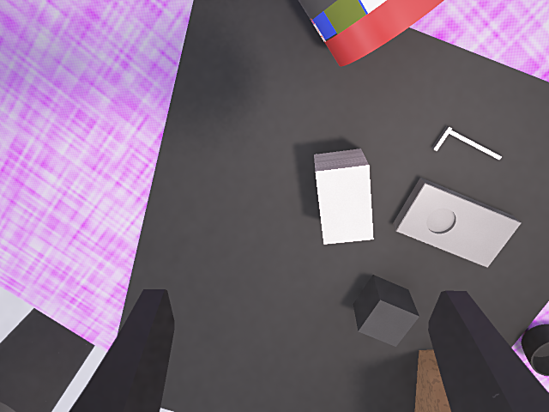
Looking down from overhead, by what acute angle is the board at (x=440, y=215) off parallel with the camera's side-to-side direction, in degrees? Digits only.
22
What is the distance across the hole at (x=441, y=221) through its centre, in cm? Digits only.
2.0
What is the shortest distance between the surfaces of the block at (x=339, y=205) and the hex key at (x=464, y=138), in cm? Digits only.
4.5
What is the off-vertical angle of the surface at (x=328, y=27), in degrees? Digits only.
29
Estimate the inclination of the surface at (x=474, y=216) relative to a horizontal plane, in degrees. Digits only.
0
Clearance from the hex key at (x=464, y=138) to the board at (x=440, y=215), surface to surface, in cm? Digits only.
2.1
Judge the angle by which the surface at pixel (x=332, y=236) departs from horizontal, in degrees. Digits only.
0
